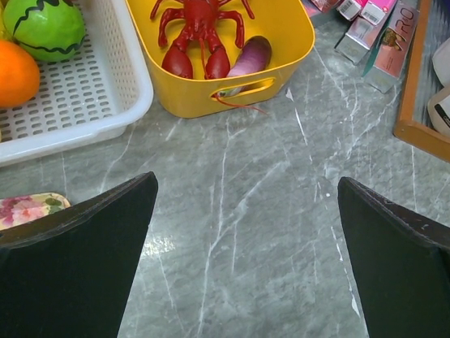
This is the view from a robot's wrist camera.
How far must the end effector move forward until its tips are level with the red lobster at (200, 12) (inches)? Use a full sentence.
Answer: Ignoring sideways offset, the red lobster at (200, 12) is ahead of the fingertips along the tool axis by 13 in.
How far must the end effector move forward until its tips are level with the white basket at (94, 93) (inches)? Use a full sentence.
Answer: Ignoring sideways offset, the white basket at (94, 93) is ahead of the fingertips along the tool axis by 9 in.
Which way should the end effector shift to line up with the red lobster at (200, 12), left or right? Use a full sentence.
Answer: In the photo, the red lobster at (200, 12) is found to the left of the gripper.
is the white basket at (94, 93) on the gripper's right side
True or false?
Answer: False
